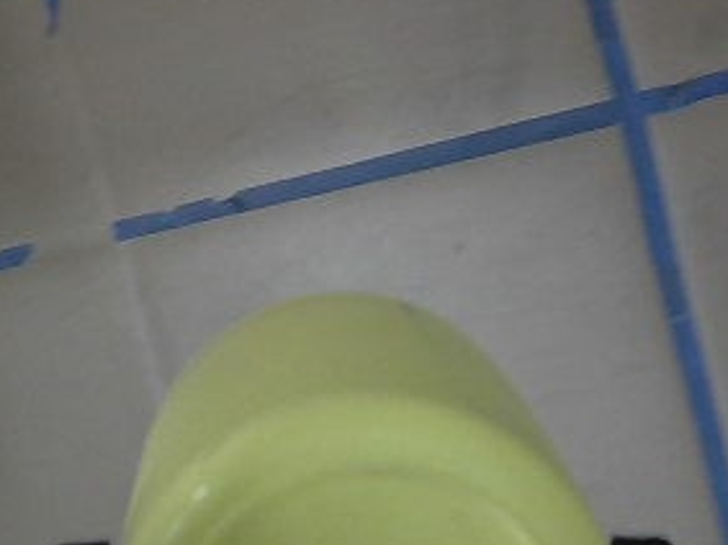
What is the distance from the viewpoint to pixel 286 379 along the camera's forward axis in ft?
0.480

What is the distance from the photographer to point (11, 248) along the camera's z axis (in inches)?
23.64

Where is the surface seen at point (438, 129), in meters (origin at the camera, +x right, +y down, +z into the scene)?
(0.031, -0.059, 0.496)

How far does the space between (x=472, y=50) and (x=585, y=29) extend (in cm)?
4.6

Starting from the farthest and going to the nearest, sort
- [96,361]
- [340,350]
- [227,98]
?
[96,361] → [227,98] → [340,350]

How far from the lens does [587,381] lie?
1.652 ft

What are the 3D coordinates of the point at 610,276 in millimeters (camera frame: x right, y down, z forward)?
(98, 1, 487)

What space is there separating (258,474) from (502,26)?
14.40 inches

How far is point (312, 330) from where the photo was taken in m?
0.164

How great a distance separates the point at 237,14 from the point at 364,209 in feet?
0.334

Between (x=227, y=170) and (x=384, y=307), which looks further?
(x=227, y=170)

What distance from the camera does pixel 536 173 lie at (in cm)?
48.6

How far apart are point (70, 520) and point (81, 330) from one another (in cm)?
10.9

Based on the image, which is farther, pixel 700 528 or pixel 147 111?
pixel 147 111

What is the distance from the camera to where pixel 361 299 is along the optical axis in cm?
17.8

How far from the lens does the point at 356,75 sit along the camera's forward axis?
50.3 centimetres

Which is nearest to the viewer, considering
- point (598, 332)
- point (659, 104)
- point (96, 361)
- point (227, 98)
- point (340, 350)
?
point (340, 350)

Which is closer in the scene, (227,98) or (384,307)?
(384,307)

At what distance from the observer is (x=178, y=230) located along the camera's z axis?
1.831 ft

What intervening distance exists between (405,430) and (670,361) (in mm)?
372

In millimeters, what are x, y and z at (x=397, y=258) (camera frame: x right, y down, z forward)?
(14, -6, 520)

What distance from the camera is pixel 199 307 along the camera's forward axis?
0.566m

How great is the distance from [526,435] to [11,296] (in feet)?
1.654
